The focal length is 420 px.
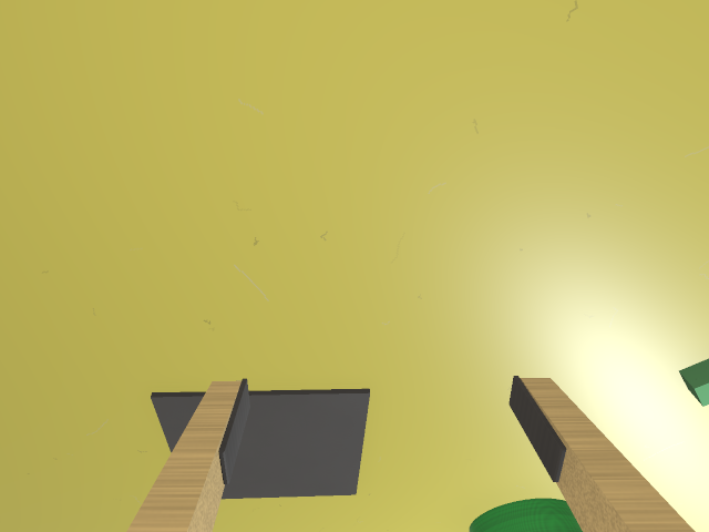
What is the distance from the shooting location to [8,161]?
12.5 cm

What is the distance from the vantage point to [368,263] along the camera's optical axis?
0.530ft

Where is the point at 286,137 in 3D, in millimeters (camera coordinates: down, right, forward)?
(-39, -21, 129)

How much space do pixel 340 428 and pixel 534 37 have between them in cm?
18.9

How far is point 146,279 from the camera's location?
15.7 cm

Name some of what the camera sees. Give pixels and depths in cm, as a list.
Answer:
- tile (286, 440): 22.5 cm

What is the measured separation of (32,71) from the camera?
11.1cm

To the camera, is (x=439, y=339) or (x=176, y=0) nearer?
(x=176, y=0)

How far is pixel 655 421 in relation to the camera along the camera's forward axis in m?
0.247

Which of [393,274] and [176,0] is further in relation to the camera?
[393,274]

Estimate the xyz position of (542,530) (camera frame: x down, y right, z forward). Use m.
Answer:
(0.170, 0.120, 0.281)

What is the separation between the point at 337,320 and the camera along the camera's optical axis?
0.586 feet

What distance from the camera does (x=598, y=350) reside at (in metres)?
0.205

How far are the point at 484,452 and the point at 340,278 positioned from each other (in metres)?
0.160

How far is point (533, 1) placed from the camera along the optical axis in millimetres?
115

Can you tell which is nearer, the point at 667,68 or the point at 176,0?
the point at 176,0

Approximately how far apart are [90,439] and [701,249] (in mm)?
293

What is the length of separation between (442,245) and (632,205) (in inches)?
2.64
